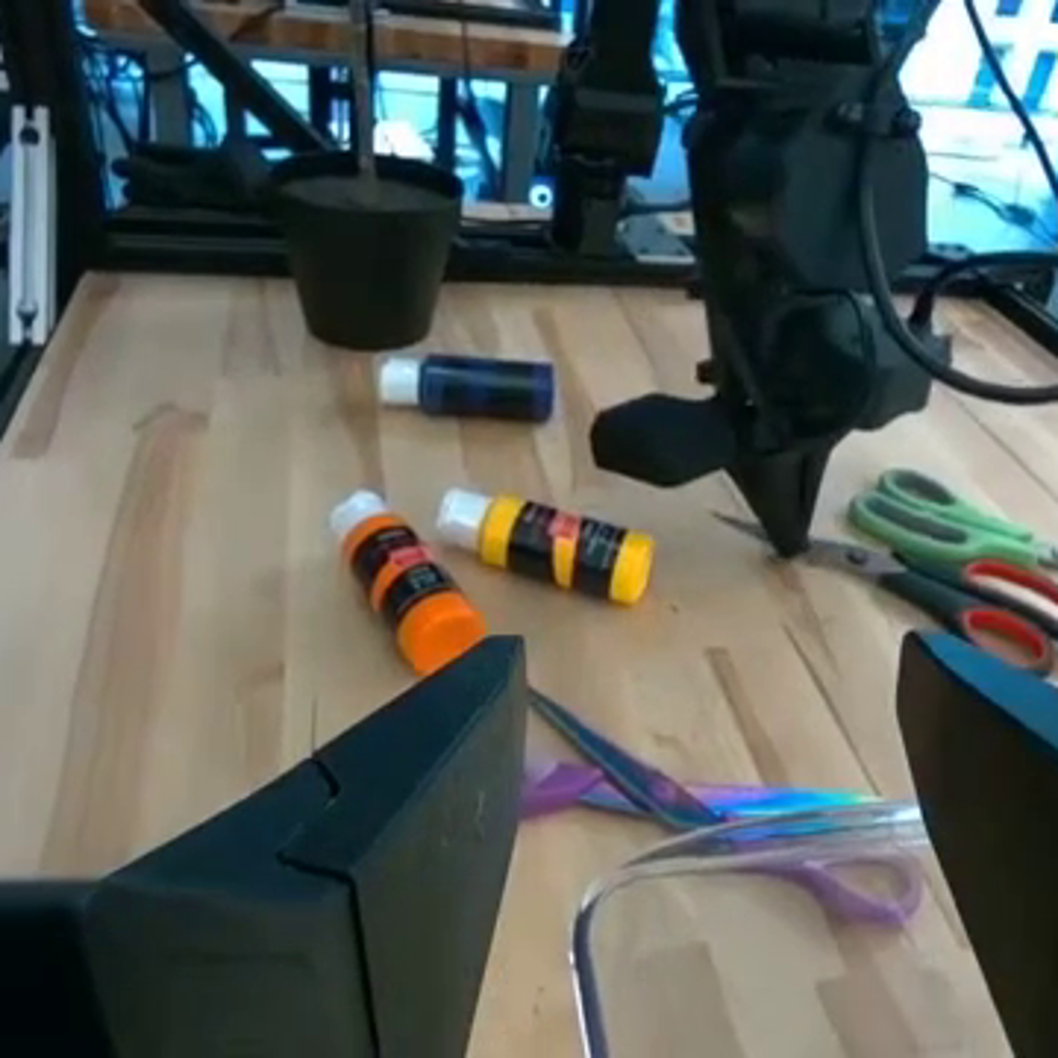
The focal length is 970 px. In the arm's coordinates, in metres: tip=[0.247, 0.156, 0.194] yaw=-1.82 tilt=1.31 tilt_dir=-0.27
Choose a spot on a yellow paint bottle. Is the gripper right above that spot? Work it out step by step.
Yellow paint bottle: at (527, 539)
Going straight down, the gripper lands: below the picture
Error right in the picture ≈ -0.051 m
Error up in the picture ≈ 0.275 m
Picture right, in the arm's axes = (cos(yaw), sin(yaw)) = (cos(-1.82), sin(-1.82)) = (-0.247, -0.969)
Picture up, in the arm's axes = (-sin(yaw), cos(yaw)) = (0.969, -0.247)
Move = error right × picture right + error up × picture up = -0.051 × (-0.247, -0.969) + 0.275 × (0.969, -0.247) = (0.279, -0.019) m
New position = tip + move = (0.247, 0.156) + (0.279, -0.019) = (0.526, 0.137) m
Length of the move = √(0.279² + (-0.019)²) = 0.280 m
Lined up (within 0.02 m)? 0.280 ≥ 0.02, so no
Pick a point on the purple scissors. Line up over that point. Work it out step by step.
Purple scissors: at (653, 792)
Going straight down, the gripper lands: below the picture
Error right in the picture ≈ 0.007 m
Error up in the picture ≈ 0.155 m
Picture right, in the arm's axes = (cos(yaw), sin(yaw)) = (cos(-1.82), sin(-1.82)) = (-0.247, -0.969)
Picture up, in the arm's axes = (-sin(yaw), cos(yaw)) = (0.969, -0.247)
Move = error right × picture right + error up × picture up = 0.007 × (-0.247, -0.969) + 0.155 × (0.969, -0.247) = (0.148, -0.045) m
New position = tip + move = (0.247, 0.156) + (0.148, -0.045) = (0.395, 0.111) m
Length of the move = √(0.148² + (-0.045)²) = 0.155 m
Lined up to begin with (within 0.02 m)? 0.155 ≥ 0.02, so no
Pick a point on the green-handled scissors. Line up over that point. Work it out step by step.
Green-handled scissors: at (906, 512)
Going straight down, the gripper lands: below the picture
Error right in the picture ≈ 0.149 m
Error up in the picture ≈ 0.360 m
Picture right, in the arm's axes = (cos(yaw), sin(yaw)) = (cos(-1.82), sin(-1.82)) = (-0.247, -0.969)
Picture up, in the arm's axes = (-sin(yaw), cos(yaw)) = (0.969, -0.247)
Move = error right × picture right + error up × picture up = 0.149 × (-0.247, -0.969) + 0.360 × (0.969, -0.247) = (0.312, -0.233) m
New position = tip + move = (0.247, 0.156) + (0.312, -0.233) = (0.559, -0.077) m
Length of the move = √(0.312² + (-0.233)²) = 0.389 m
Lined up to begin with (within 0.02 m)? 0.389 ≥ 0.02, so no
